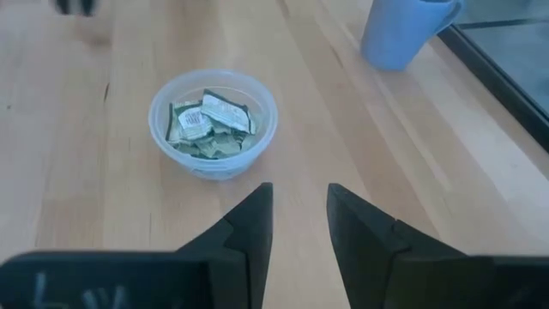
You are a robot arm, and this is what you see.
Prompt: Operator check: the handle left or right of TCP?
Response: right

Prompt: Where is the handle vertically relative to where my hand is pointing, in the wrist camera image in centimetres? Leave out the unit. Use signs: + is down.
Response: -8.9

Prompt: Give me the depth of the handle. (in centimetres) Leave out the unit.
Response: 34.7

